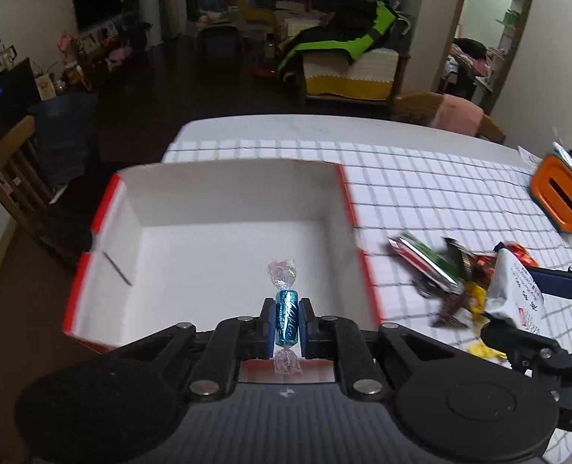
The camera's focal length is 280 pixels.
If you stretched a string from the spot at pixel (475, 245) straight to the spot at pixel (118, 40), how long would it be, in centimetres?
Somewhere around 390.0 centimetres.

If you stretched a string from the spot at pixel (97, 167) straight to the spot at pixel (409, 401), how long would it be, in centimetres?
Somewhere around 117.7 centimetres.

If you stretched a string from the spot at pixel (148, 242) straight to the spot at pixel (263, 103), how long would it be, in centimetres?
Somewhere around 193.1 centimetres.

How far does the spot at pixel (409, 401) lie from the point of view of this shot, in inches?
Approximately 2.0 inches.

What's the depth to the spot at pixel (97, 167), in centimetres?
Roughly 89.4 centimetres.

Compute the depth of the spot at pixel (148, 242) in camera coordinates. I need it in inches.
Close to 14.2 inches.

